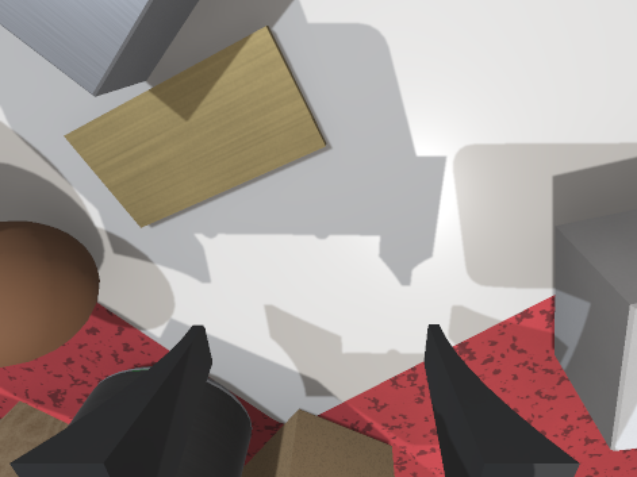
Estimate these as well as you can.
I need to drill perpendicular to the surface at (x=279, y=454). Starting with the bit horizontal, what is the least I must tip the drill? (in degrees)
approx. 0 deg

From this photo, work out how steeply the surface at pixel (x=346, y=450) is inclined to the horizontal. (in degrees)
approx. 90 deg

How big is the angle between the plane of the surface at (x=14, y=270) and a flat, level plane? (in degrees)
approx. 65 deg

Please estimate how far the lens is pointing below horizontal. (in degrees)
approx. 57 deg

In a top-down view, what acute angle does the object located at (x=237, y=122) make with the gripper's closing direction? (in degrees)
approx. 24 deg

